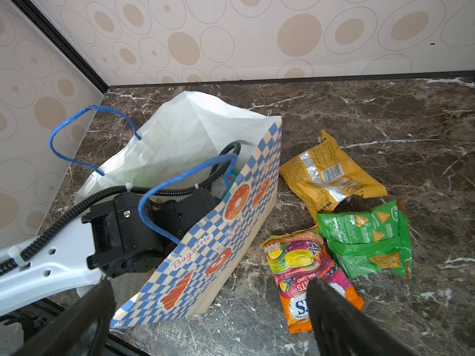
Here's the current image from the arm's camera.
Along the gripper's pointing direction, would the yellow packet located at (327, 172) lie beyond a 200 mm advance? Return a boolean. True
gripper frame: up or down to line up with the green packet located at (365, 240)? Down.
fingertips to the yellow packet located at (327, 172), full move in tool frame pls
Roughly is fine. 245 mm right, 92 mm down and 307 mm forward.
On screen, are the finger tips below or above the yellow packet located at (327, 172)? Below.
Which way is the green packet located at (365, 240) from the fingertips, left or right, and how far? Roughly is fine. 269 mm right.
